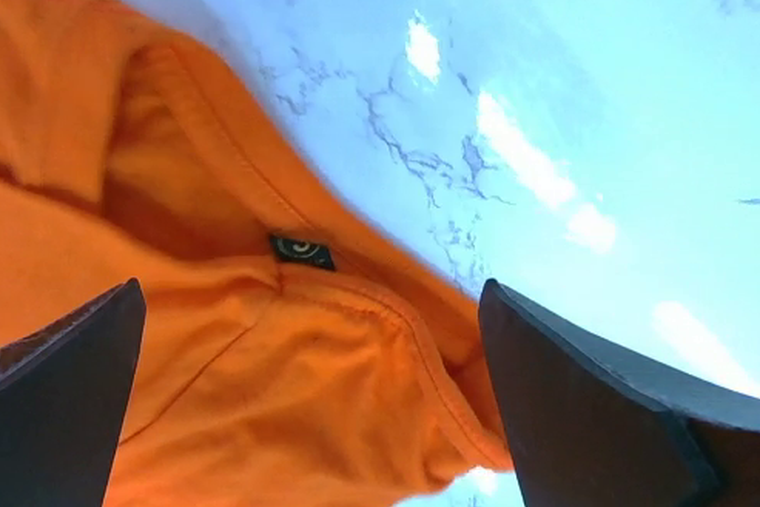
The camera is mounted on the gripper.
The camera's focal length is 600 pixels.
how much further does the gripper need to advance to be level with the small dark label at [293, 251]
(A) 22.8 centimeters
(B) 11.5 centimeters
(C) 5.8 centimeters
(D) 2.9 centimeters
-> D
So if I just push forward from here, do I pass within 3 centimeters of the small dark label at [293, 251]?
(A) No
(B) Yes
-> B
